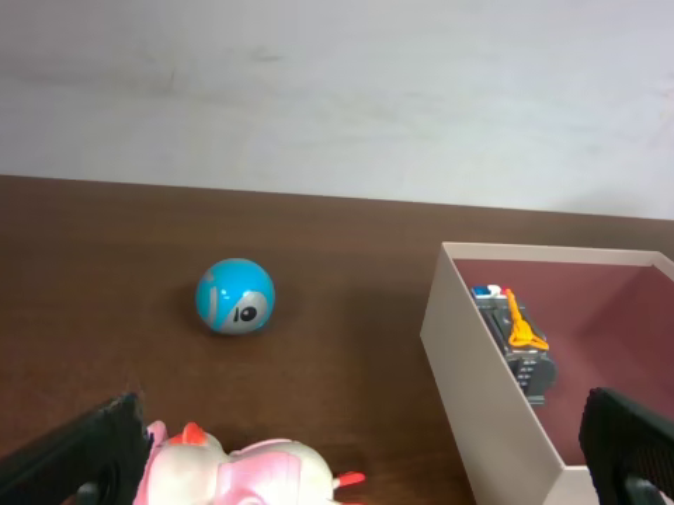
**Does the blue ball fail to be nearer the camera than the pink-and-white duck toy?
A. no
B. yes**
B

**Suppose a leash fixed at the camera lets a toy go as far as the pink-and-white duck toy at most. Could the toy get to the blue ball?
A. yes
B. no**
B

